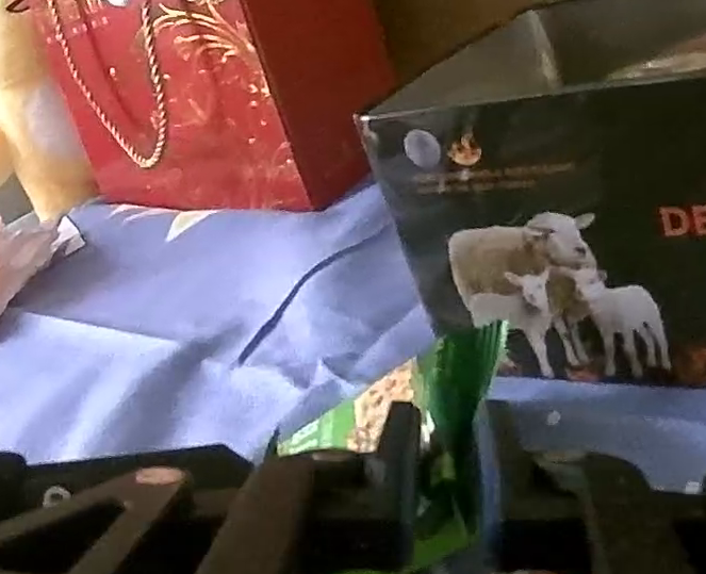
The spot at pixel (131, 11) lies at roughly 16.6 inches from the camera.
In this photo, of the spot at pixel (438, 432) and the spot at pixel (204, 223), the more distant one is the spot at pixel (204, 223).
The spot at pixel (614, 230) lies at a distance from the spot at pixel (153, 116) of about 13.6 inches.
Checking the spot at pixel (153, 116) against the spot at pixel (499, 275), the one with less depth is the spot at pixel (499, 275).
The Euclidean distance from the spot at pixel (343, 390) to the spot at pixel (131, 11) measures 11.3 inches.
Along the camera's viewing axis, the spot at pixel (343, 390) is 9.6 inches out.
From the spot at pixel (438, 432) to the spot at pixel (204, 223) it is 12.5 inches.
